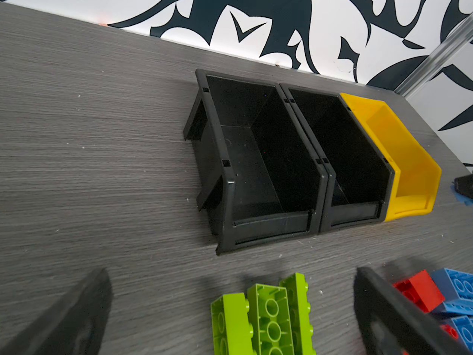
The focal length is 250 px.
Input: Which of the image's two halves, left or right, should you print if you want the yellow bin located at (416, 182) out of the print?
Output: left
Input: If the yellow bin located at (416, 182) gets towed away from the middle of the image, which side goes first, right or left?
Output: right
